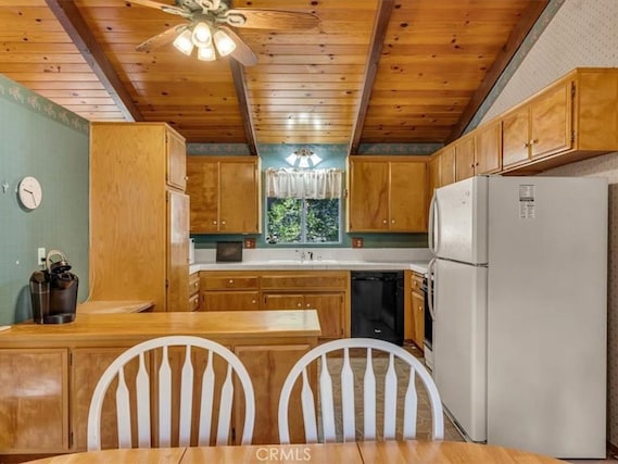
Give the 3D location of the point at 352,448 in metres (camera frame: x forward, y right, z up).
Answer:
(1.10, 0.12, -0.57)

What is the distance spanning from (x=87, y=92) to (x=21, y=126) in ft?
6.92

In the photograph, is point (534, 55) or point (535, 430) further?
point (534, 55)

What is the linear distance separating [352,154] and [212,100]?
67.5 inches

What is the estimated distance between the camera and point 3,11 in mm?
3304

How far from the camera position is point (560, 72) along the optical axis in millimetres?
2913

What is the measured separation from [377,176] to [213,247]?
2170 millimetres

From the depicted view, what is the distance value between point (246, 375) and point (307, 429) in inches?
10.0

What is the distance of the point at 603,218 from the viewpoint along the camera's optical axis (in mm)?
2338

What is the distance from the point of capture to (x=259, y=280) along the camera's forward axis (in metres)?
4.49

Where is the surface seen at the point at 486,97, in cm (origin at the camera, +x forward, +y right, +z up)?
(416, 178, 136)

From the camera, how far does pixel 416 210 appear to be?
4.89m

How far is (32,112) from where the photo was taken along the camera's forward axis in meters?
2.44

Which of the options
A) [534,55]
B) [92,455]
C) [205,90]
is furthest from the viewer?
[205,90]

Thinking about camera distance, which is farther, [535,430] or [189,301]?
[189,301]

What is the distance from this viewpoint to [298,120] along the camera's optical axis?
4.73 metres

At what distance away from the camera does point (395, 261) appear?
16.8 feet

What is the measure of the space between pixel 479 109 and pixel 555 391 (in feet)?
9.90

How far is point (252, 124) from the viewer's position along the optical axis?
183 inches

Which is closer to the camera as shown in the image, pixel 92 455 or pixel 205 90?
pixel 92 455

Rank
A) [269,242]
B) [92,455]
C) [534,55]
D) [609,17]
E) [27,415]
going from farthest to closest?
[269,242], [534,55], [609,17], [27,415], [92,455]

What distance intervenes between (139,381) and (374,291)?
11.3 ft

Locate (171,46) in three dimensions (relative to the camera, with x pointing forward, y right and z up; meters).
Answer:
(3.62, -1.20, 1.62)
